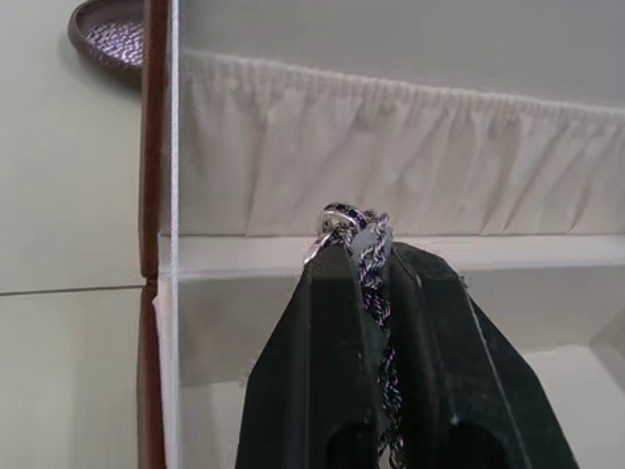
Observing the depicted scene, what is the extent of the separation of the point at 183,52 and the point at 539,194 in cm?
14.8

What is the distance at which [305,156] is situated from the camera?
6.70 inches

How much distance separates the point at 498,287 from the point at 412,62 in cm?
8.8

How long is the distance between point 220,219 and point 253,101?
4.1 cm

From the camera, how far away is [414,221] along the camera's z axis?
0.196 meters

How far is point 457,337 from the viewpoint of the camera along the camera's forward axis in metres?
0.067

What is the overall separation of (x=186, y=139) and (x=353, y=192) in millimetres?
59

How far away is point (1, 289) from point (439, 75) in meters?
0.185

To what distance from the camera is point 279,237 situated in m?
0.184

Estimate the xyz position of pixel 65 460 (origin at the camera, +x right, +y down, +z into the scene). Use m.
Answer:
(-0.076, 0.070, 0.165)

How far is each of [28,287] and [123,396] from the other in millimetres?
66

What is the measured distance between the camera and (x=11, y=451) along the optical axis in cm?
16.4

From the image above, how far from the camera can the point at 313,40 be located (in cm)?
15.5

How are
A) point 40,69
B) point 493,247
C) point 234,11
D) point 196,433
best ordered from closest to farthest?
point 234,11 < point 196,433 < point 493,247 < point 40,69

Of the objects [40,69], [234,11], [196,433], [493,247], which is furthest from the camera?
[40,69]

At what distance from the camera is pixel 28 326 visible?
0.198 metres

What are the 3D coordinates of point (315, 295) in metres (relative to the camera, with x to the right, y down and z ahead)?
(0.000, 0.008, 0.074)

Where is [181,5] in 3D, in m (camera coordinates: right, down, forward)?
(-0.036, -0.063, 0.141)

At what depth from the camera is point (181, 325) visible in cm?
16.1

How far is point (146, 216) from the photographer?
145 millimetres

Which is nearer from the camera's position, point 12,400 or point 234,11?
point 234,11

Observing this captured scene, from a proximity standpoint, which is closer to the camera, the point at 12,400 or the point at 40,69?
the point at 12,400
